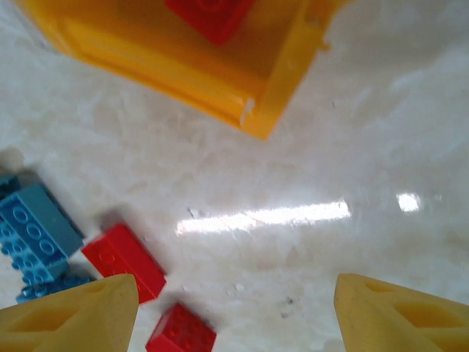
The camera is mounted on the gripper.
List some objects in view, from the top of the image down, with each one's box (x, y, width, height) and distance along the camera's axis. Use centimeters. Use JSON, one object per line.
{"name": "yellow plastic bin", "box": [13, 0, 334, 139], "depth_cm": 13.7}
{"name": "red toy brick", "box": [165, 0, 90, 45], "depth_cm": 13.3}
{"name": "blue toy brick", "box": [0, 175, 21, 25], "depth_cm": 23.3}
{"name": "blue toy brick", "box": [0, 183, 83, 80], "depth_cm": 21.7}
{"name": "blue toy brick", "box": [0, 221, 68, 64], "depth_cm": 25.1}
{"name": "red toy brick", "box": [81, 224, 85, 80], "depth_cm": 21.4}
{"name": "red toy brick", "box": [146, 304, 70, 48], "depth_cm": 23.6}

